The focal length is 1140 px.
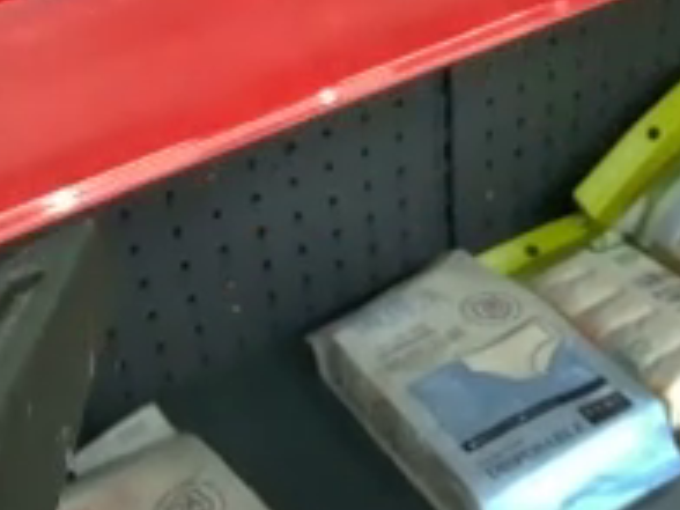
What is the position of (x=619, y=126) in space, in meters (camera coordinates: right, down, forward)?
(0.202, -0.091, 0.800)

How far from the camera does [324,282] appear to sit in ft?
2.434

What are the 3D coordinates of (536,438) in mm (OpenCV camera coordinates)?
(105, 98, 588)

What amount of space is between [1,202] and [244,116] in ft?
0.156

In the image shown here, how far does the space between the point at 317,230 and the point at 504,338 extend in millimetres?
143

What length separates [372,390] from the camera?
645 millimetres

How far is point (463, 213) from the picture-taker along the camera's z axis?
77.1 cm

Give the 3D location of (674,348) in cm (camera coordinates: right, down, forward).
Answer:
(19.4, 5.5, 63.4)

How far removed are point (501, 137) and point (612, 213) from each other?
9.6 cm

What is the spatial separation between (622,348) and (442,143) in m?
0.186

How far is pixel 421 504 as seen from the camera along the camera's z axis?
62.4 cm

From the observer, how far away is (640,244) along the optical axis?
2.462ft

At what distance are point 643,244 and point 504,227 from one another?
10.0 centimetres

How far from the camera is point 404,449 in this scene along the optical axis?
2.055 ft

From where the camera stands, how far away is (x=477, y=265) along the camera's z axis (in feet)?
2.353

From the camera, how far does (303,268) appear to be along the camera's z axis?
72.9 cm

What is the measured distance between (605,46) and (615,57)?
14mm

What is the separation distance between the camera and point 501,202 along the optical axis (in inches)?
30.82
